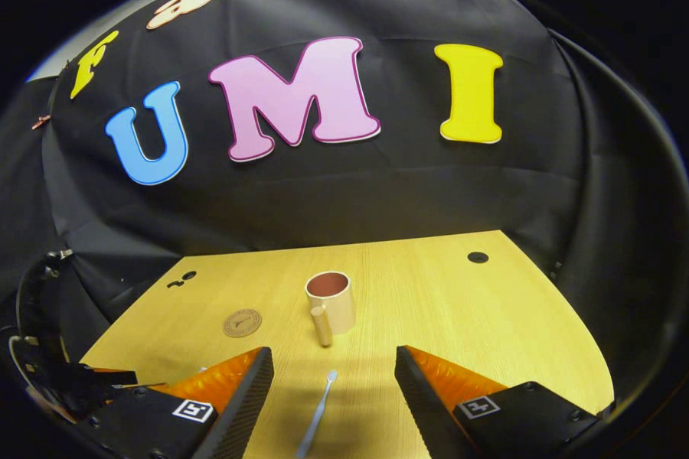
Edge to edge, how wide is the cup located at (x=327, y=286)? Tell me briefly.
The real-world width of the cup located at (x=327, y=286) is close to 6.5 centimetres.
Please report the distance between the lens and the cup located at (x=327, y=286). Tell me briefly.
The cup located at (x=327, y=286) is at a depth of 42.9 centimetres.
